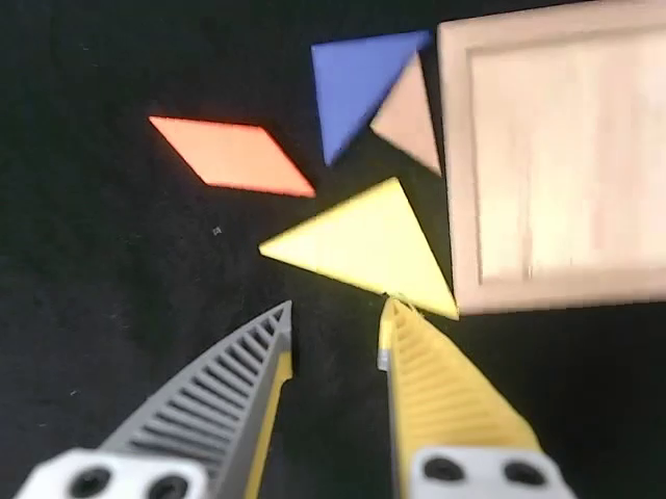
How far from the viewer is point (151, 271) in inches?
8.66

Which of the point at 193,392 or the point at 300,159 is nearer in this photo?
the point at 193,392

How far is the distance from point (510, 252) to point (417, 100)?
7.8 cm

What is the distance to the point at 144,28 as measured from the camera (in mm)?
195

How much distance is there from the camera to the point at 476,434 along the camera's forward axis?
0.275 feet

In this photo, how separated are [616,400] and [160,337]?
0.222m

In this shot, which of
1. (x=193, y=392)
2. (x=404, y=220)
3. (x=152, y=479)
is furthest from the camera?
(x=404, y=220)

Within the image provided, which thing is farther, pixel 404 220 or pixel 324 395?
pixel 324 395

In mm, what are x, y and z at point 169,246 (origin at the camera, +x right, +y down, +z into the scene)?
(-70, 1, 217)

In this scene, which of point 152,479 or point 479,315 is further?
point 479,315

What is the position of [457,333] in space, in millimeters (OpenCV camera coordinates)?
(64, 42, 224)

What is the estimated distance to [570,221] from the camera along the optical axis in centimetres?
20.7

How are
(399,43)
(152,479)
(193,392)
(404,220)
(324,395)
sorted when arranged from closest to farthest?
1. (152,479)
2. (193,392)
3. (399,43)
4. (404,220)
5. (324,395)

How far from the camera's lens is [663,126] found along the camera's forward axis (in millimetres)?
195

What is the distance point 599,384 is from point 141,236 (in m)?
0.227

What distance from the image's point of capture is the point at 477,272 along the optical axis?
0.685ft

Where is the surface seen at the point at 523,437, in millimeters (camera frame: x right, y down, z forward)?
(35, 33, 82)

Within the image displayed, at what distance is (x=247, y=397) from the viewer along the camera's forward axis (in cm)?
9.5

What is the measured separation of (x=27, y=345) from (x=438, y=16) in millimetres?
240

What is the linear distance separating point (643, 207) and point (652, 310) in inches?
1.98

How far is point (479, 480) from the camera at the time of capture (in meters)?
0.070

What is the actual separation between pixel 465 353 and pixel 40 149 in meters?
0.215

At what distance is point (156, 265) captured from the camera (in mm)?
219
